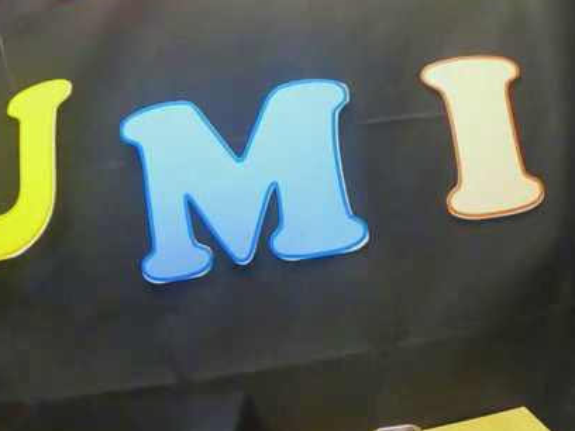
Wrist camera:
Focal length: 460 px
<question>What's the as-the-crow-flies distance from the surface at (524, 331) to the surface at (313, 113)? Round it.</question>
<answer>53 cm</answer>
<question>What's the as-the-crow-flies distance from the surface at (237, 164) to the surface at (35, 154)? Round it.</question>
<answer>36 cm</answer>
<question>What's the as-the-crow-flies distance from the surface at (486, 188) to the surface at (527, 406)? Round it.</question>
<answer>45 cm</answer>
